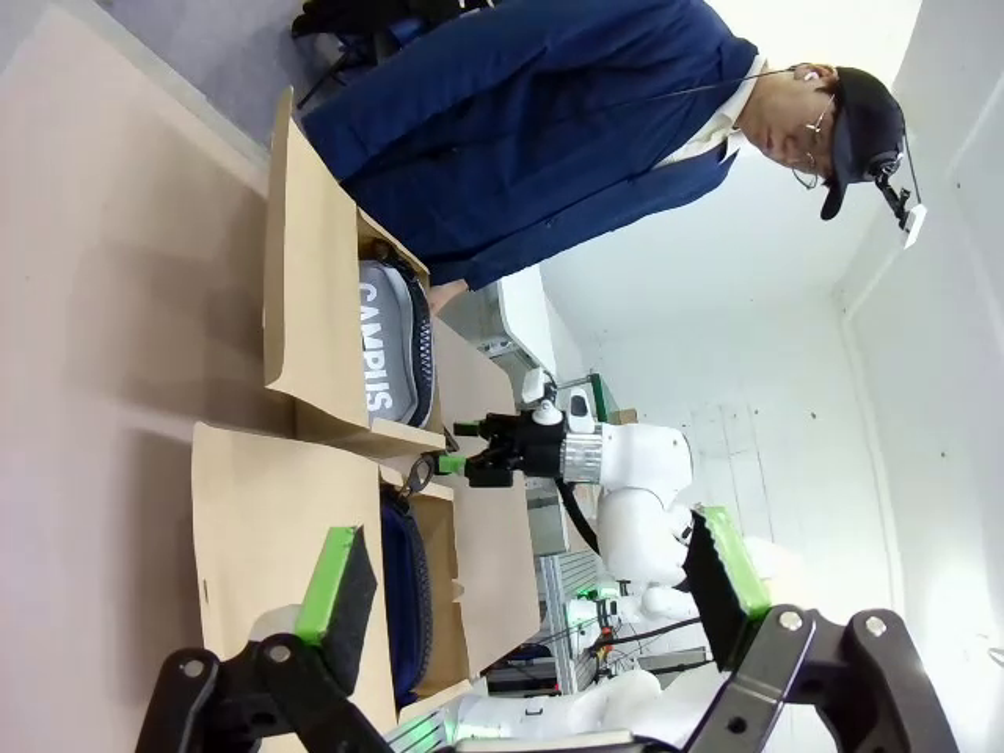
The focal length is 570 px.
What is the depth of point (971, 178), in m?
1.950
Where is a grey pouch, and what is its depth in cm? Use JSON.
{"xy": [396, 320], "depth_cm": 59.9}
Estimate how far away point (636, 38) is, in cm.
60.9
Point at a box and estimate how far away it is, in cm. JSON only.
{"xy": [319, 236], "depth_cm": 45.0}
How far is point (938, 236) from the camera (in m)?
2.350
